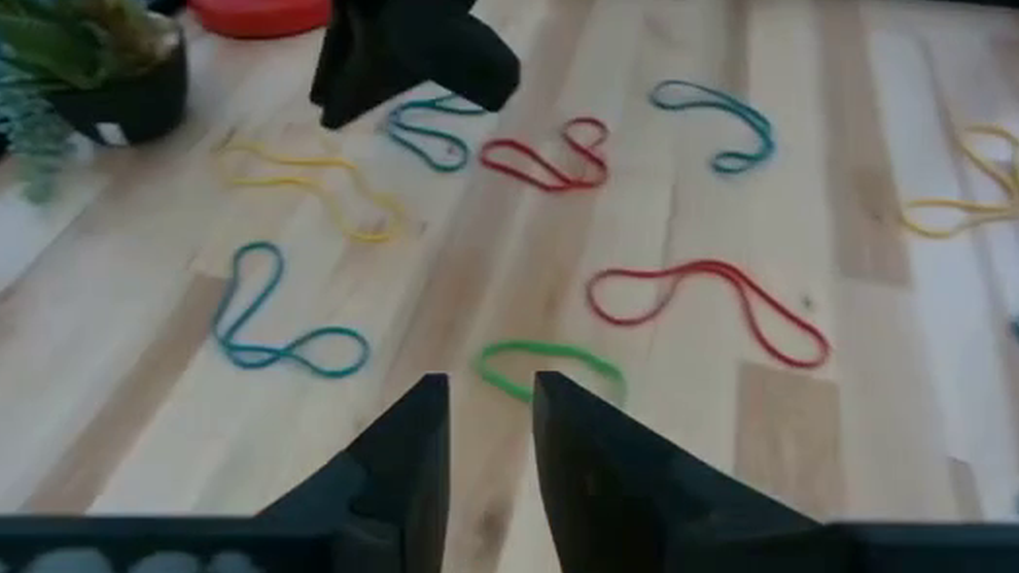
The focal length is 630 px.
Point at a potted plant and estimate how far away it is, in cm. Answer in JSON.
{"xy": [92, 53], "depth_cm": 37.7}
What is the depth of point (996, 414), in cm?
29.1
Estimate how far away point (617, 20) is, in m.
0.546
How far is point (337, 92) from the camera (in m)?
0.349
